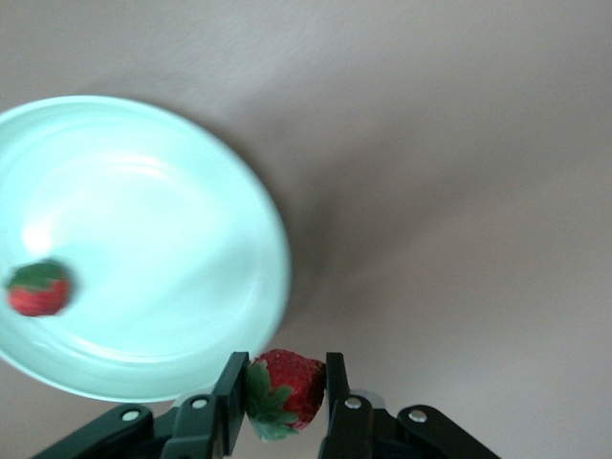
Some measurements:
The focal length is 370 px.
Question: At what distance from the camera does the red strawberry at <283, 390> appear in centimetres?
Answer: 13.5 centimeters

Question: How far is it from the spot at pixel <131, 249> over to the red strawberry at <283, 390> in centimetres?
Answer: 15.1 centimeters

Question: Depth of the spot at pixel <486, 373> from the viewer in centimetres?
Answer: 29.3 centimeters

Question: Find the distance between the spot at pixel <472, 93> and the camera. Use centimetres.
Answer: 22.3 centimeters

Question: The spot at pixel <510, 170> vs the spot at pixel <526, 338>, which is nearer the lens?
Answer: the spot at pixel <510, 170>

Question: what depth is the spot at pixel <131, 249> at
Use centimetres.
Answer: 23.5 centimeters

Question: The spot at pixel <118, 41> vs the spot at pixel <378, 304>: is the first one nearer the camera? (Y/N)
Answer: Y

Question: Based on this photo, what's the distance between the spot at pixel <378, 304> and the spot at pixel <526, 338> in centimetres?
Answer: 12.4 centimeters

